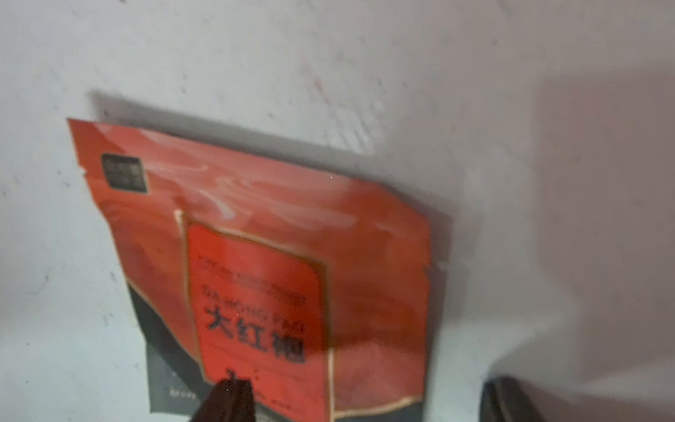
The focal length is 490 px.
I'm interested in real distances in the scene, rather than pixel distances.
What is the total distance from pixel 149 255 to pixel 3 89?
53mm

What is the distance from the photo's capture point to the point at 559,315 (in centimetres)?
8.7

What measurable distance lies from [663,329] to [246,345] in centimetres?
8.7

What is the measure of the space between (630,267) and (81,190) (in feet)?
0.411

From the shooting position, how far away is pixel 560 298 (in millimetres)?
85

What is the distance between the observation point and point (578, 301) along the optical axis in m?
0.083

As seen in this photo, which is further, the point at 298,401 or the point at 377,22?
the point at 298,401

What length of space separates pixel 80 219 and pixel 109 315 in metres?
0.034

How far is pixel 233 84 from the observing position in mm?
90

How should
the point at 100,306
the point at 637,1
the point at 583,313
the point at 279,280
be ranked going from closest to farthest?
1. the point at 637,1
2. the point at 583,313
3. the point at 279,280
4. the point at 100,306

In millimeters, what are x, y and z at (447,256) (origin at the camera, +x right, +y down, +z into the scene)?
(21, 7, 91)

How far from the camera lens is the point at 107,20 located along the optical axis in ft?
0.312

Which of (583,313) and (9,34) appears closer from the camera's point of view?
(583,313)

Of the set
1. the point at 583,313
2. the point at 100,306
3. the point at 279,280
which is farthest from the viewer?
the point at 100,306

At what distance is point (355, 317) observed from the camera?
0.103m

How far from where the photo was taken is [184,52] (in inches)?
3.58

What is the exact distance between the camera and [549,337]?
3.57 inches

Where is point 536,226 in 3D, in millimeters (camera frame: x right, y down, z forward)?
(33, 2, 79)

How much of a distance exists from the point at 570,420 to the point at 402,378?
0.112 ft

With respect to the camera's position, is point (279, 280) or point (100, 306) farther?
point (100, 306)

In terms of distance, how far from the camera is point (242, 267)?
109 millimetres

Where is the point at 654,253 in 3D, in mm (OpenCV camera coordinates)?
(49, 6, 73)

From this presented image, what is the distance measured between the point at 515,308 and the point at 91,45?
0.318ft
